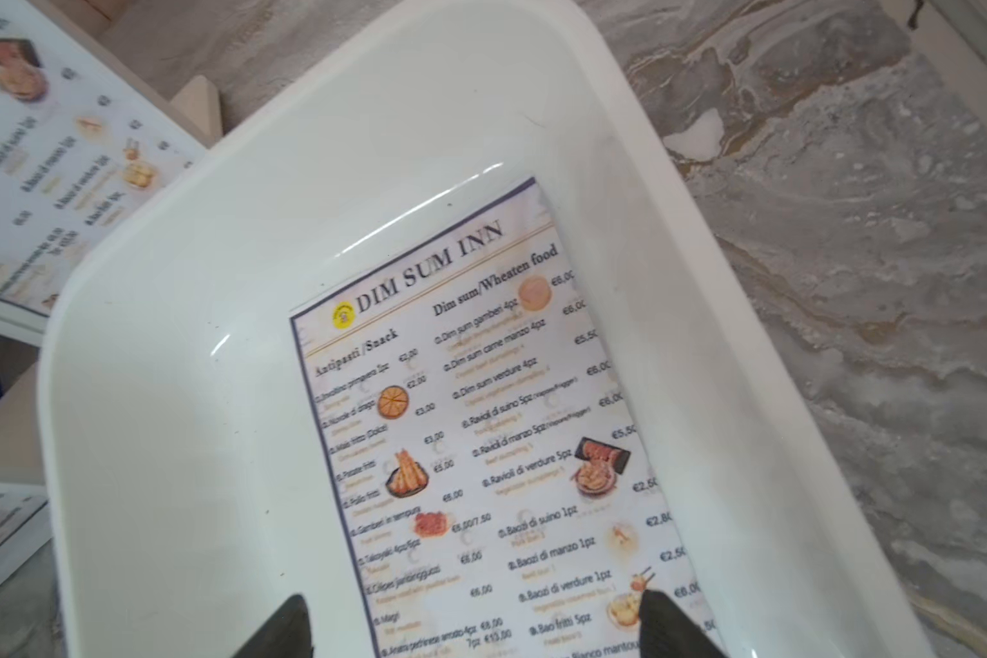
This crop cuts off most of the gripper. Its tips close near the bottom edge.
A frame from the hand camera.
<question>left/right + up/down from the gripper's centerline to the white tray @ (475, 92)
A rough figure will do.</question>
<answer>Left 0 centimetres and up 10 centimetres</answer>
<question>Is the Dim Sum Inn menu @ (510, 530) on the left or right of the gripper as seen in the photo?</question>
<answer>Right</answer>
